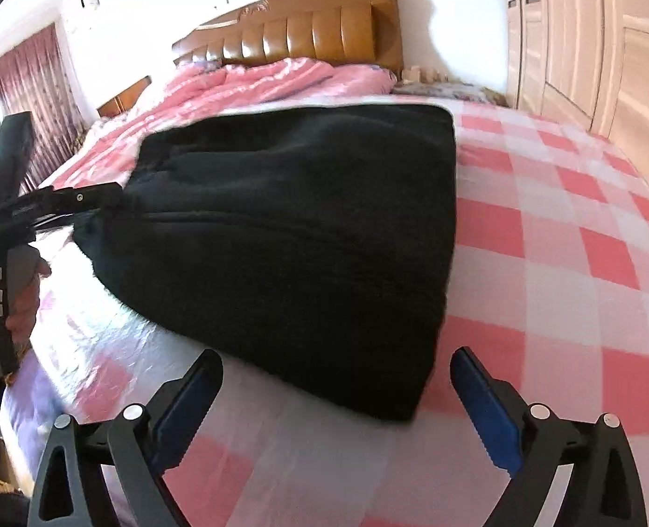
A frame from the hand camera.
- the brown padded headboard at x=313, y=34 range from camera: 1231 mm
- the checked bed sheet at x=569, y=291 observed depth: 133 mm
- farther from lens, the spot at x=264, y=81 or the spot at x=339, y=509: the spot at x=264, y=81
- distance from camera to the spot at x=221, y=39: 1429 mm
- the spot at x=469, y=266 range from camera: 163 mm
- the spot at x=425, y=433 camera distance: 108 mm
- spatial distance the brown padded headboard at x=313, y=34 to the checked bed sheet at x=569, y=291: 1715 mm
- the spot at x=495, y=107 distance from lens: 347 mm
